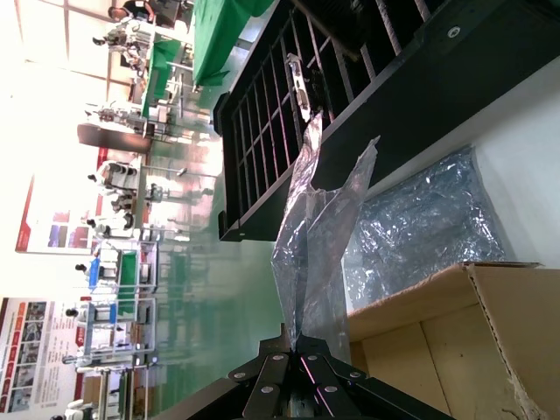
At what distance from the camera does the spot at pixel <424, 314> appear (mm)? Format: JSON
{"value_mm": 400}

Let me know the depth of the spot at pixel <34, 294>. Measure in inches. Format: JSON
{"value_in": 254.4}

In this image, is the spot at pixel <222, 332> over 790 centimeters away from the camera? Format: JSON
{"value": false}

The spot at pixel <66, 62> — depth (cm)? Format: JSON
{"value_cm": 712.2}

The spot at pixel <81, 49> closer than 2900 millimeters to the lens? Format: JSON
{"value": false}

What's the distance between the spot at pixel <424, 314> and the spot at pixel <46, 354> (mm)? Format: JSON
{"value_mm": 7742}

